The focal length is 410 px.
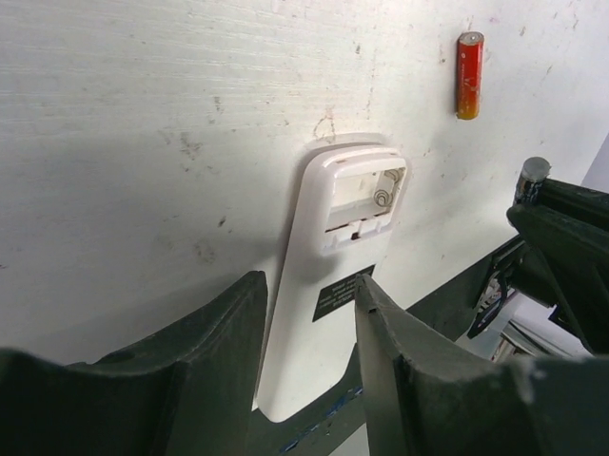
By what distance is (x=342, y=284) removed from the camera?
17.2cm

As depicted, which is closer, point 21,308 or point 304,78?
point 21,308

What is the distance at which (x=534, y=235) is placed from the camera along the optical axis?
6.91 inches

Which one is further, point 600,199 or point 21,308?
point 600,199

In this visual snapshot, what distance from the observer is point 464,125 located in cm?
22.6

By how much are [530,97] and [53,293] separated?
0.990 feet

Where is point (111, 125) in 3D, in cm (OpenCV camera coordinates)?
(-4.3, -2.3, 9.5)

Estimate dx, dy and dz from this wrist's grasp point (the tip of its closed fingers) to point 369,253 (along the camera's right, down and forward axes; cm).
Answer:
(2.6, -0.8, 2.8)

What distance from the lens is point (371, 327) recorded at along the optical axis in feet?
0.311

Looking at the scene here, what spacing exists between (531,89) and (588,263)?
0.530 ft

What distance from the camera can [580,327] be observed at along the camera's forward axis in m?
0.181

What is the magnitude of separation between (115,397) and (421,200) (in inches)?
8.16

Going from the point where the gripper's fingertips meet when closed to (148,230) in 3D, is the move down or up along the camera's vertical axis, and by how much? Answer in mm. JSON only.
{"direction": "up", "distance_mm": 18}

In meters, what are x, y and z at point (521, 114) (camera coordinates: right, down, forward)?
(0.153, -0.080, 0.282)

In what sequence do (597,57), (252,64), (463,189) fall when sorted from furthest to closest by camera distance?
(597,57), (463,189), (252,64)

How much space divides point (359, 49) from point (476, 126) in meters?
0.129

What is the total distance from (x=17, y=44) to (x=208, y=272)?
0.266ft

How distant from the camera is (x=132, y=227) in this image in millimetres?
111

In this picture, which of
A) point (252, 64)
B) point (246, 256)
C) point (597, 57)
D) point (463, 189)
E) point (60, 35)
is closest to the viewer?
point (60, 35)

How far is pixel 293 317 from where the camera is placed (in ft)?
0.535

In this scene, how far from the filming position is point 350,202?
0.562ft

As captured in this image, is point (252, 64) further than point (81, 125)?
Yes

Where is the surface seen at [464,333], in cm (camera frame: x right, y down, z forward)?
(20.3, 13.4, 50.9)

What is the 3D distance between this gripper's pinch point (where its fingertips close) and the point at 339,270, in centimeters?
2.0

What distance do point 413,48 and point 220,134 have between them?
9.0cm

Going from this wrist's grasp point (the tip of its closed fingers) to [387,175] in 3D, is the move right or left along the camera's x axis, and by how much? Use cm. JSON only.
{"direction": "right", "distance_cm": 3.4}

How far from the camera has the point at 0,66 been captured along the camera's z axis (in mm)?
76
